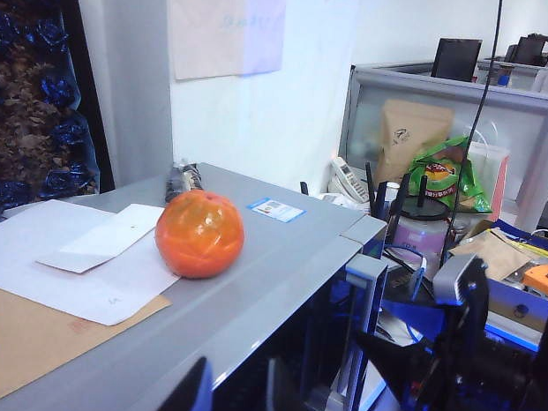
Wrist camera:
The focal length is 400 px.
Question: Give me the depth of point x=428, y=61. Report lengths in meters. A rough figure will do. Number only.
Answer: 1.58

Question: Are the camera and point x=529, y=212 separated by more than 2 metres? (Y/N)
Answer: N

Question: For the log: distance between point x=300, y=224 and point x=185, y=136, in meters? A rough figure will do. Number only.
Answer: 0.35

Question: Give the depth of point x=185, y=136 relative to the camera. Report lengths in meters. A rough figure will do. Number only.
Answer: 0.72

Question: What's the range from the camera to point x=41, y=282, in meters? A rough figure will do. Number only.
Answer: 0.33

